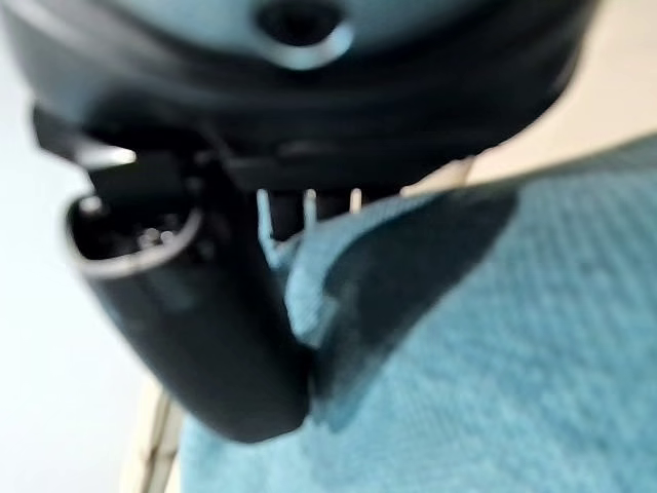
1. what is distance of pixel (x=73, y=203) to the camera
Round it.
0.06 m
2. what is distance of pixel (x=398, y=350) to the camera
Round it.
0.07 m
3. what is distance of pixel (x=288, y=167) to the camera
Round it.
0.06 m
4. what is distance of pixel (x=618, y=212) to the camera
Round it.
0.05 m
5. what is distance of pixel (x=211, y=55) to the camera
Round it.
0.04 m
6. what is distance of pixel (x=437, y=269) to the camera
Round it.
0.07 m
